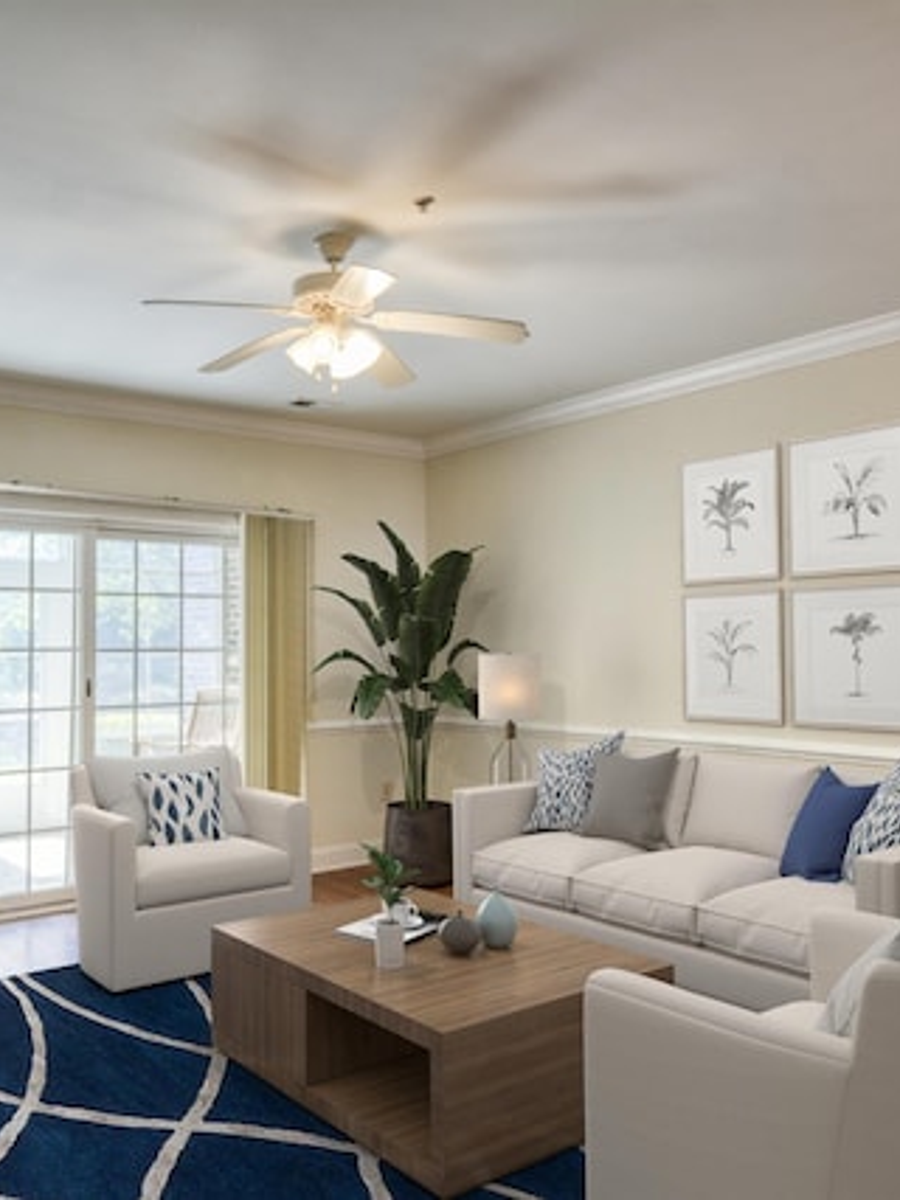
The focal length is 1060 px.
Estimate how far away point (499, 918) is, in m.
3.21
